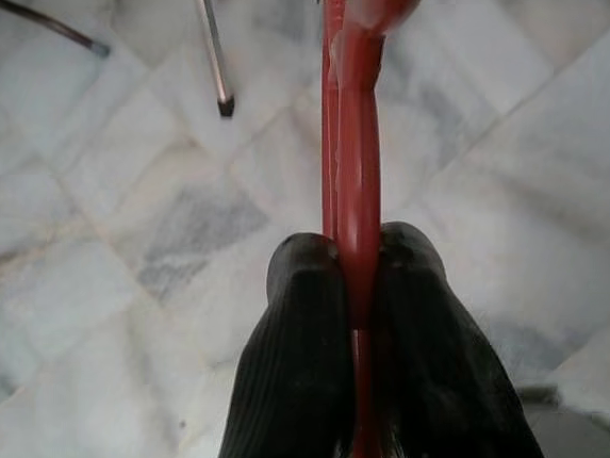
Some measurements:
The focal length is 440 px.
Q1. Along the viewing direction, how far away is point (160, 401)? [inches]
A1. around 28.6 inches

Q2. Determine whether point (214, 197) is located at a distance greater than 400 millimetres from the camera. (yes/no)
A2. yes

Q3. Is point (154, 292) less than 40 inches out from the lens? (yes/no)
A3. yes

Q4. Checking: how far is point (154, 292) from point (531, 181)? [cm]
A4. around 65.2 centimetres

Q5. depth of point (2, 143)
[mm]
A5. around 922 millimetres

